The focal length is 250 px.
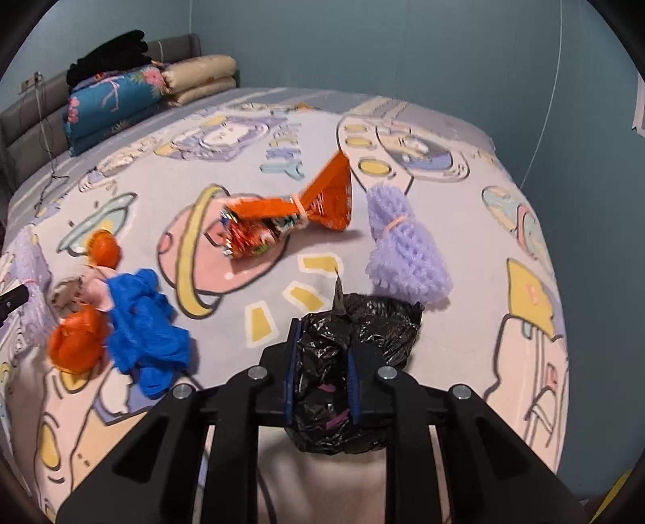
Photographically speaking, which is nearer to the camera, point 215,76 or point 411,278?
point 411,278

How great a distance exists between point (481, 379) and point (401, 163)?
30.8 cm

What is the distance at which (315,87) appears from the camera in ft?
4.30

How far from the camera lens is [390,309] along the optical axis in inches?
5.59

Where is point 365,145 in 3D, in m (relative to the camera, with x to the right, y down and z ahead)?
(0.072, -0.196, 0.382)

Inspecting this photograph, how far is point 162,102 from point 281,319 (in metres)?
1.64

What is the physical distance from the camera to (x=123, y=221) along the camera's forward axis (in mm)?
259

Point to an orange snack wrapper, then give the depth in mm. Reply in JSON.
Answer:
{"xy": [290, 214], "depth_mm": 204}

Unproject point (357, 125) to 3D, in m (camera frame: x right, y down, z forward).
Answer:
(0.075, -0.290, 0.469)

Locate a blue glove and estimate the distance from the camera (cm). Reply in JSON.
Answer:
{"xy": [145, 323], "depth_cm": 13.4}

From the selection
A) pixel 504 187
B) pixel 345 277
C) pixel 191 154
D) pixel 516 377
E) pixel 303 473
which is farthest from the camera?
pixel 191 154

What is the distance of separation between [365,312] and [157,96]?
156.7 cm

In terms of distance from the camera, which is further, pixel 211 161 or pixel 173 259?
pixel 211 161

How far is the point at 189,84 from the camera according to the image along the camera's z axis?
1.08m

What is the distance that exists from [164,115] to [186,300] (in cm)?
137.7

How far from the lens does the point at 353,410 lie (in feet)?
0.23

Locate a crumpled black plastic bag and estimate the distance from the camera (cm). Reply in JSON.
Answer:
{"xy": [328, 349], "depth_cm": 11.1}

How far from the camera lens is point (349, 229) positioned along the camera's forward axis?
0.24 m

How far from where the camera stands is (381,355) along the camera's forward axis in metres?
0.09

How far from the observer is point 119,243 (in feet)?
0.76
